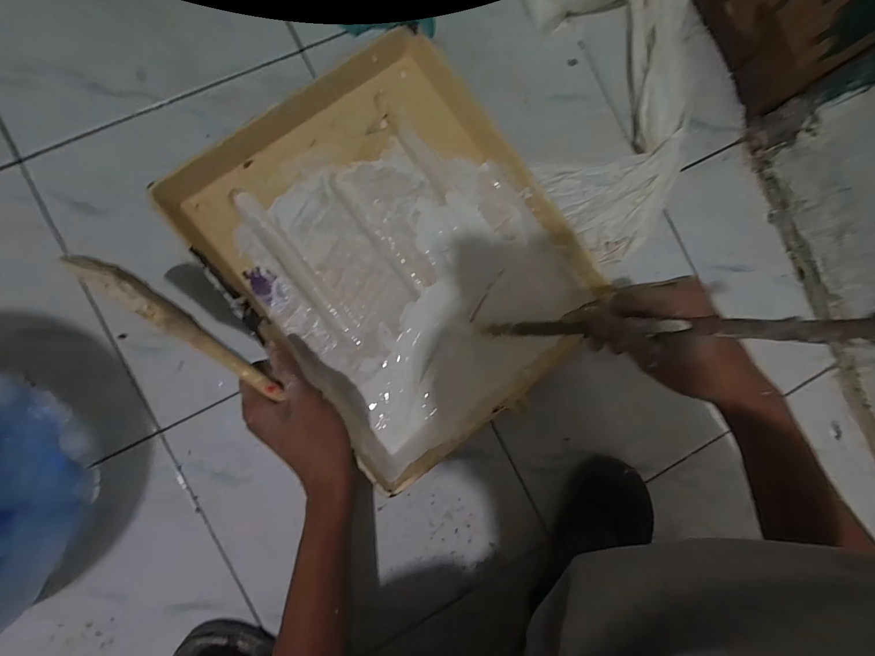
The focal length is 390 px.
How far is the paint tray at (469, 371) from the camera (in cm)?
38.6
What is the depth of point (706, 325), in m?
0.252
